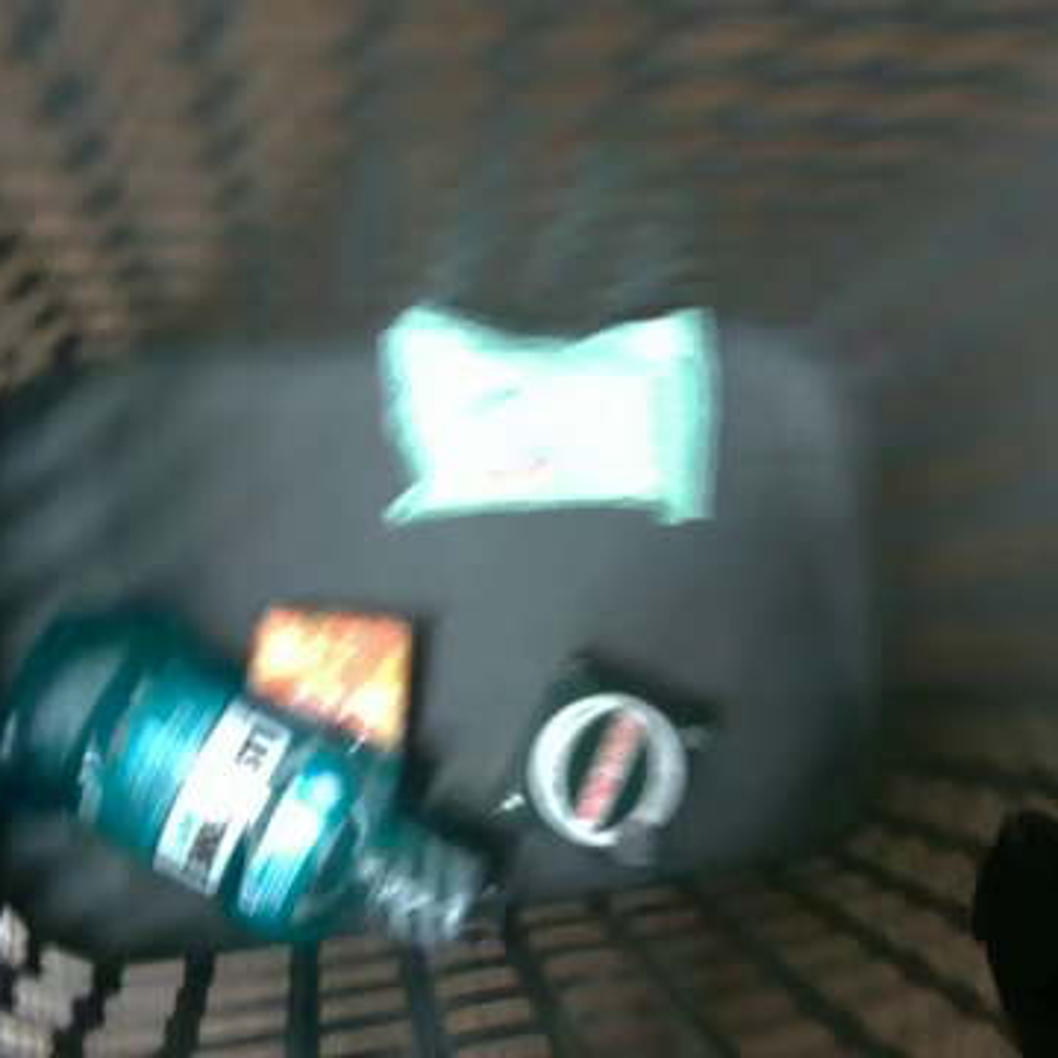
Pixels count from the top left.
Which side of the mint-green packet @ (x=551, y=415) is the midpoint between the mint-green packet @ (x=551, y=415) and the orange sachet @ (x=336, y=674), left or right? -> left
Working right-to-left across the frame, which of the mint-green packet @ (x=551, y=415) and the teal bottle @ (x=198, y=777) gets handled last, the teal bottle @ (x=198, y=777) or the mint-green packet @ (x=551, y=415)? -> the teal bottle
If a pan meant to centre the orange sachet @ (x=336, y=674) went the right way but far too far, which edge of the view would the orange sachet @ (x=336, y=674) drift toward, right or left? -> right
